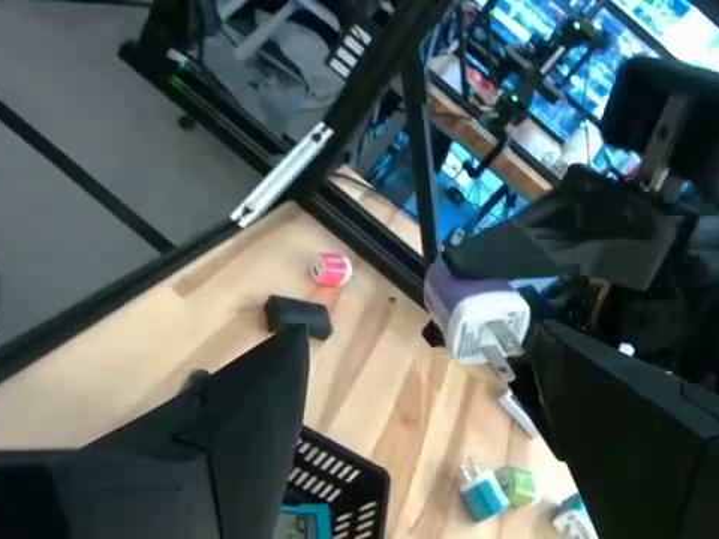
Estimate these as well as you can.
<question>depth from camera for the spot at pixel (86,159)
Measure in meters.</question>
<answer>1.673 meters</answer>
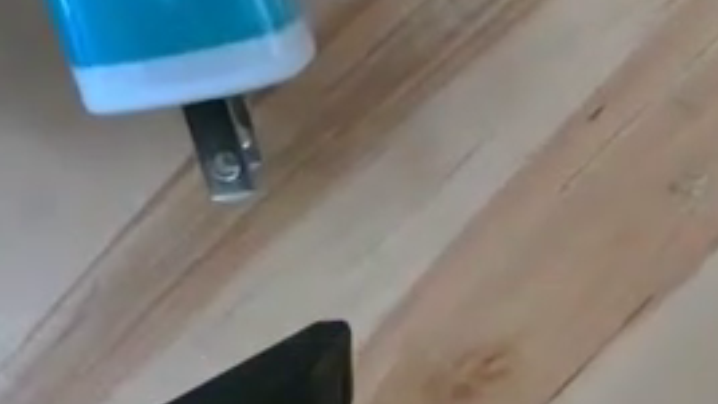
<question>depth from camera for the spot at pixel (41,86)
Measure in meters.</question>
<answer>0.143 meters</answer>
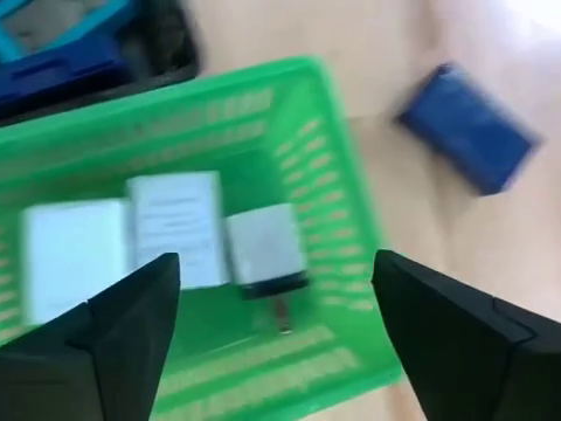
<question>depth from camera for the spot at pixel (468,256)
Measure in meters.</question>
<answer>0.199 meters</answer>
